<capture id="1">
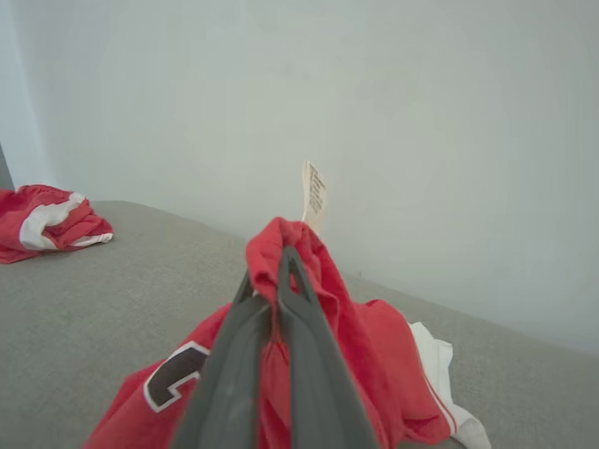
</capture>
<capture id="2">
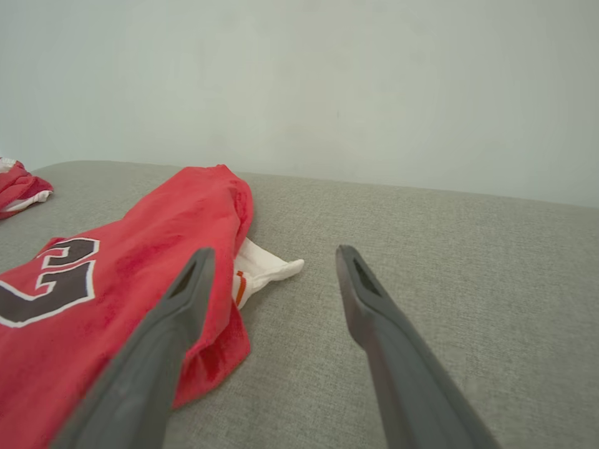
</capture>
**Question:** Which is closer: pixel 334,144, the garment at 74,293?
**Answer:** the garment at 74,293

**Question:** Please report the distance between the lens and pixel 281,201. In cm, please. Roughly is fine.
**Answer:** 31cm

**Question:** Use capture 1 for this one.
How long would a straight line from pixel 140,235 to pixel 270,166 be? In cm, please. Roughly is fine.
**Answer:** 28cm

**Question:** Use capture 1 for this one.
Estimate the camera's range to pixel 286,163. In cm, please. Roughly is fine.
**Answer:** 60cm

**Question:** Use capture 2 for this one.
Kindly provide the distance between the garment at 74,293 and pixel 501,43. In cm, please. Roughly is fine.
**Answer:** 48cm

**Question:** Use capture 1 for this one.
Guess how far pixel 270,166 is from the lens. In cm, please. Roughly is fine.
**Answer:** 62cm

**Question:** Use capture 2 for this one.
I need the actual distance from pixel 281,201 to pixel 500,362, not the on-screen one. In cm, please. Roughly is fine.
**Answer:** 22cm

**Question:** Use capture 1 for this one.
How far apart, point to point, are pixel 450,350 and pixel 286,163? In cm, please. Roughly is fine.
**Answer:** 43cm

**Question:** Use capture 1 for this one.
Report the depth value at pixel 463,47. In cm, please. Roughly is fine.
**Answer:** 43cm

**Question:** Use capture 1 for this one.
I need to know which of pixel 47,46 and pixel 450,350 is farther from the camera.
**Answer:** pixel 47,46

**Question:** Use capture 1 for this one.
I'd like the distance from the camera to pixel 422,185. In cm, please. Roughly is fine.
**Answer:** 50cm

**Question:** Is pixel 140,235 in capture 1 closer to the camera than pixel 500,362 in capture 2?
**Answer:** no

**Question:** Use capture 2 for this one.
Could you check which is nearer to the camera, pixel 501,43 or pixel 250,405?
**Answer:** pixel 250,405

